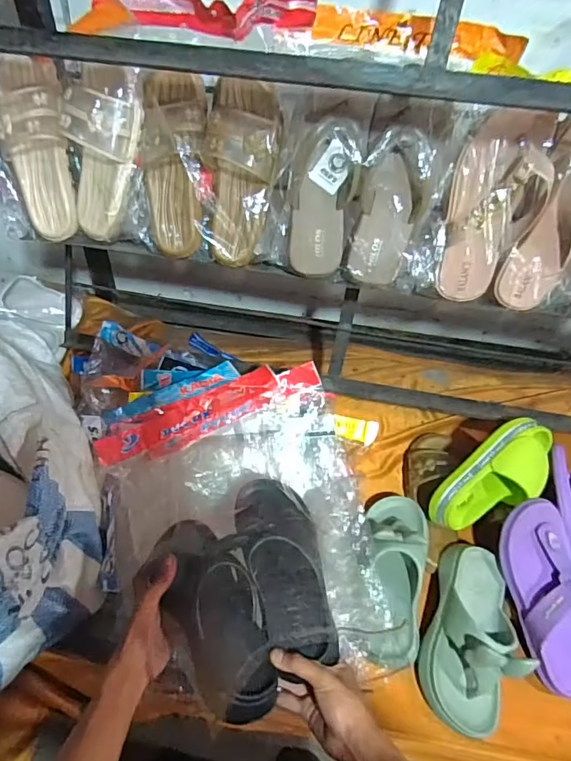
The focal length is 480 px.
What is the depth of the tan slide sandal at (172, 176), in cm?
61.9
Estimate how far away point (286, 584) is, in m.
0.554
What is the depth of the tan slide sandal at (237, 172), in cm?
61.1
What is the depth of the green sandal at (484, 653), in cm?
66.6
